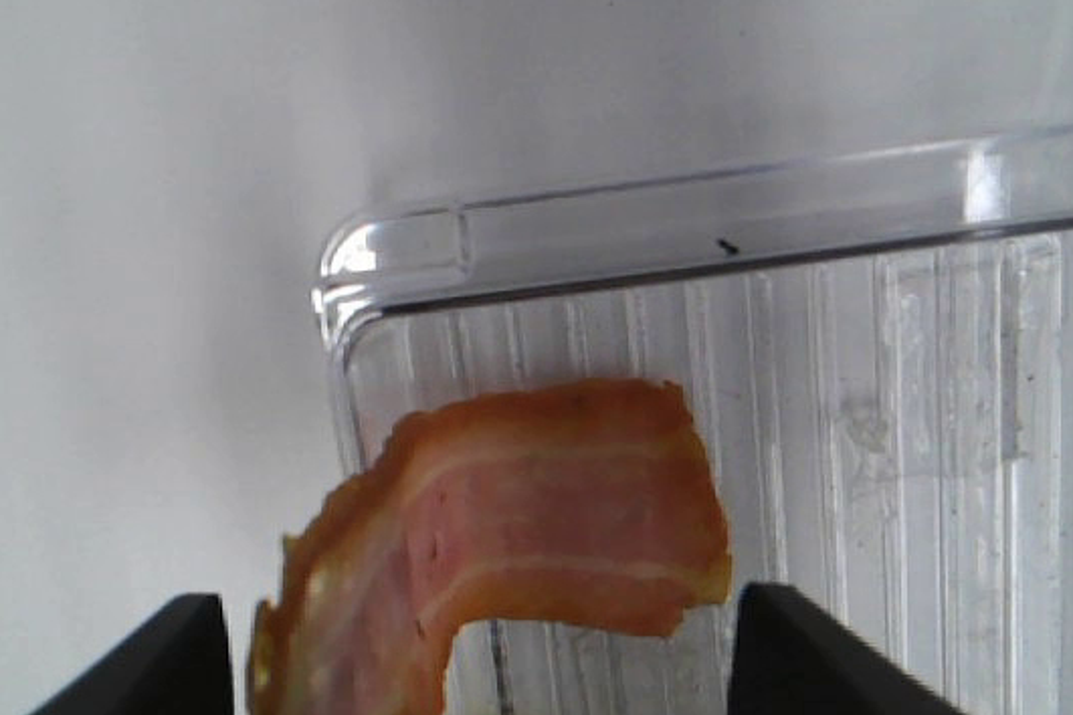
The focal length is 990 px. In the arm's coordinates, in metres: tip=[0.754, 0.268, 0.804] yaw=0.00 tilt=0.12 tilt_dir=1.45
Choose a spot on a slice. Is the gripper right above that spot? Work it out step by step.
Slice: at (554, 503)
Spot straight below the gripper: (466, 496)
Error right in the image ≈ 0.017 m
Error up in the image ≈ -0.003 m
Image right, in the arm's axes = (cos(yaw), sin(yaw)) = (cos(0.00), sin(0.00)) = (1.000, 0.000)
Image up, in the arm's axes = (-sin(yaw), cos(yaw)) = (0.000, 1.000)
Move = error right · image right + error up · image up = 0.017 · (1.000, 0.000) + (-0.003) · (0.000, 1.000) = (0.017, -0.003) m
Target = tip + move = (0.754, 0.268) + (0.017, -0.003) = (0.771, 0.265) m
Length of the move = √(0.017² + (-0.003)²) = 0.017 m
Lined up (within 0.02 m)? 0.017 < 0.02, so yes
